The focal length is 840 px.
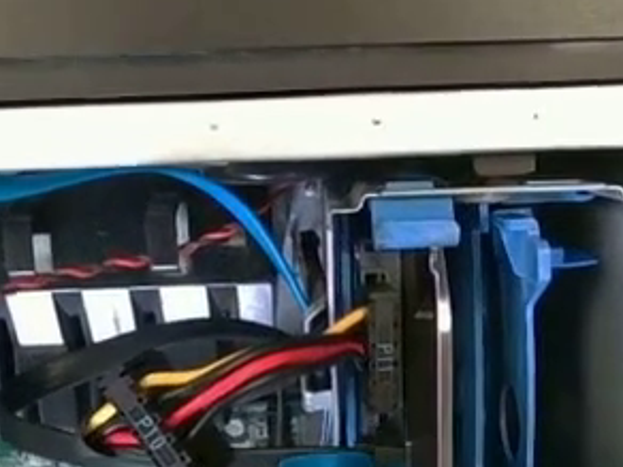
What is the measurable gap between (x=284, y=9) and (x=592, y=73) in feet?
0.18

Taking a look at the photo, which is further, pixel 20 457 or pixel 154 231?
pixel 20 457

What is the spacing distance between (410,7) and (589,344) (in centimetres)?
11.4

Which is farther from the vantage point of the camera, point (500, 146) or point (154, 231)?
point (154, 231)

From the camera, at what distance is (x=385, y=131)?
0.487 feet

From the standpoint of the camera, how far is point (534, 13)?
0.476ft

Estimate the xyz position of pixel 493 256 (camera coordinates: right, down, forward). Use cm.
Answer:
(4.6, 0.6, 21.0)

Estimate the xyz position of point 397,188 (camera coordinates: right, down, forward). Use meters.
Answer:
(0.017, -0.009, 0.167)

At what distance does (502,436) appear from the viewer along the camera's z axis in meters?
0.22

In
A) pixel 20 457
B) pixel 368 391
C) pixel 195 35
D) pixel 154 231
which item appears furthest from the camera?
pixel 20 457

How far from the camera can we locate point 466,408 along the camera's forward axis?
0.21m

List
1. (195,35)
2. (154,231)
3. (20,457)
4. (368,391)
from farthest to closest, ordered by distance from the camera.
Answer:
(20,457) > (154,231) > (368,391) > (195,35)

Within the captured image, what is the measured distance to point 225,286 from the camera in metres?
0.22

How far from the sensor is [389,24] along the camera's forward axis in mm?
145

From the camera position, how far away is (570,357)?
0.23 meters

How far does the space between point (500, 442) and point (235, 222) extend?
3.56 inches

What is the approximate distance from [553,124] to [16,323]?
0.15m

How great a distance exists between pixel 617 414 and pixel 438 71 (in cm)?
10.5

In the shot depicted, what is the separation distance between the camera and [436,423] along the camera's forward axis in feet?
0.57

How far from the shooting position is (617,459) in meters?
0.20

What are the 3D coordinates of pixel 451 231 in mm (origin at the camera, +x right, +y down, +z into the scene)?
(27, 0, 160)

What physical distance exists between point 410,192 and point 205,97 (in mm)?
44

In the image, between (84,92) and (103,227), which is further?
(103,227)
